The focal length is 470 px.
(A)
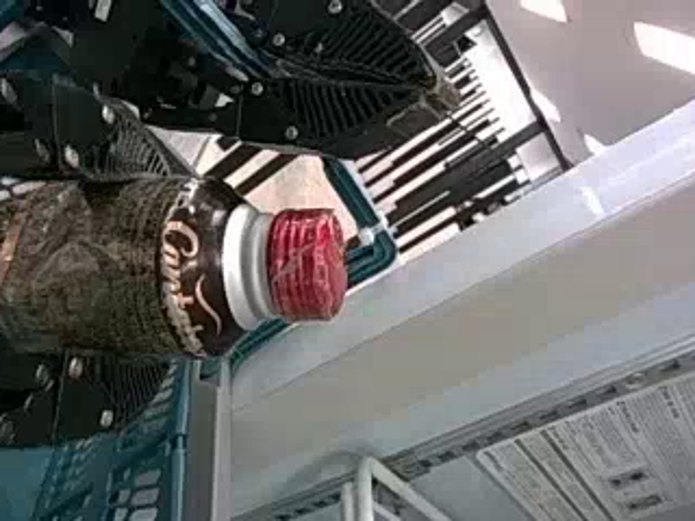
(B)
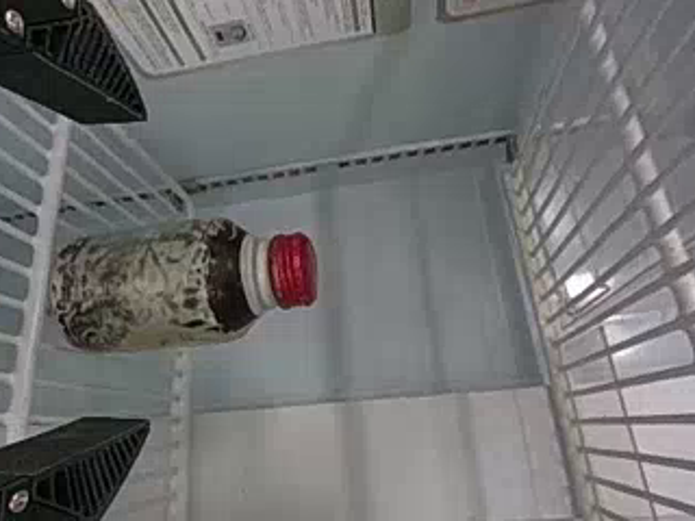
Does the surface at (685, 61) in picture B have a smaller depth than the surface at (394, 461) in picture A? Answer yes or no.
Yes.
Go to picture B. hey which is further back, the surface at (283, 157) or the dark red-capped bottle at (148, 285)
surface at (283, 157)
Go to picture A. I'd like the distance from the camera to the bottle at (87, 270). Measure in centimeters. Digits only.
12.6
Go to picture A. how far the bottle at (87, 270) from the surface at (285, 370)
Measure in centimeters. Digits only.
12.8
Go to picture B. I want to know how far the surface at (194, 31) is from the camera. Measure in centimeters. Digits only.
25.5
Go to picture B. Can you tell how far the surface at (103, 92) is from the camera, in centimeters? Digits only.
13.5
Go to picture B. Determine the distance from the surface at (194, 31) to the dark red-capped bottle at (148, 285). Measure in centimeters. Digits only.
14.5
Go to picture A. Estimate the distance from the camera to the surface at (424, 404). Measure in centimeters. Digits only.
23.5
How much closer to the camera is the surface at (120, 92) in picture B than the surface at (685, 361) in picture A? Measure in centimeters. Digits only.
7.9
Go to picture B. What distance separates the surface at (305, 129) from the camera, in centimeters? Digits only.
34.7
